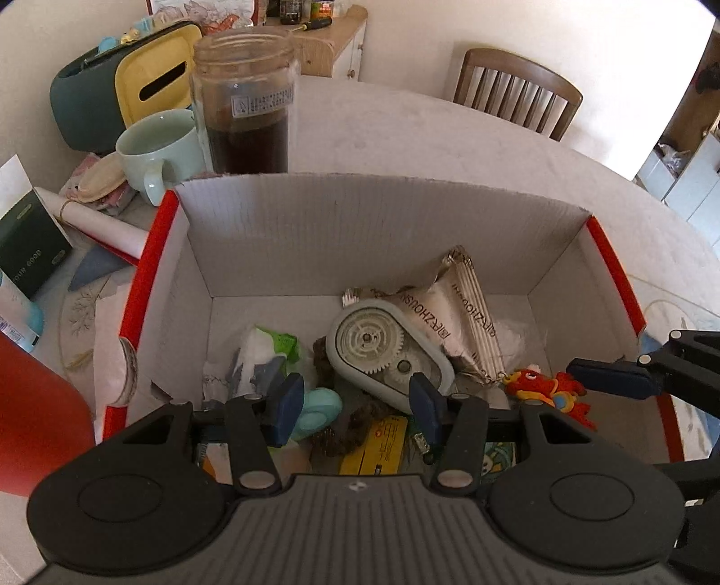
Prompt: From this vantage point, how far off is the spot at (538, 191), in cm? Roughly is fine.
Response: It's roughly 38 cm from the lens.

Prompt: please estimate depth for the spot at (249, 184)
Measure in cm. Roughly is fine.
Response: About 16 cm from the camera.

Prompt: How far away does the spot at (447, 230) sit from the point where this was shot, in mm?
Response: The spot at (447, 230) sits about 207 mm away.

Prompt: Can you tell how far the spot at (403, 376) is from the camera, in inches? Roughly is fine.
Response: About 7 in from the camera.

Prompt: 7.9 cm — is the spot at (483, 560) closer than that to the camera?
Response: yep

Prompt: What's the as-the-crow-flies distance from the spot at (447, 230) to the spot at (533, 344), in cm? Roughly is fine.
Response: Estimated: 13 cm.

